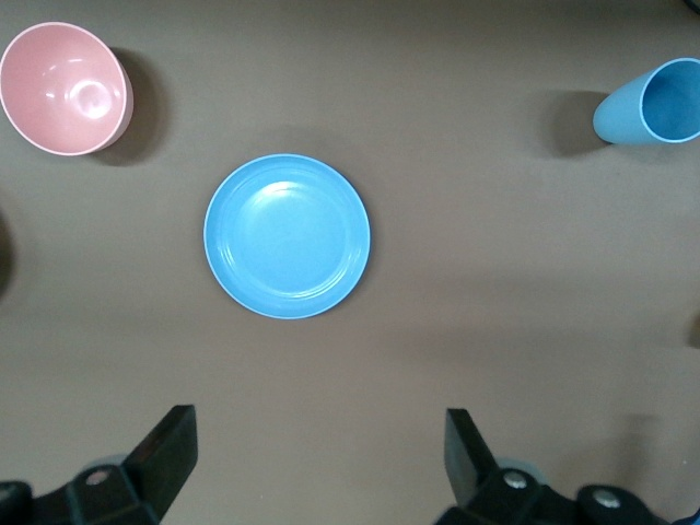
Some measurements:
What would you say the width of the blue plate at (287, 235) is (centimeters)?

Around 20.0 centimeters

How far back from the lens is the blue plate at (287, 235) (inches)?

Around 20.6 inches

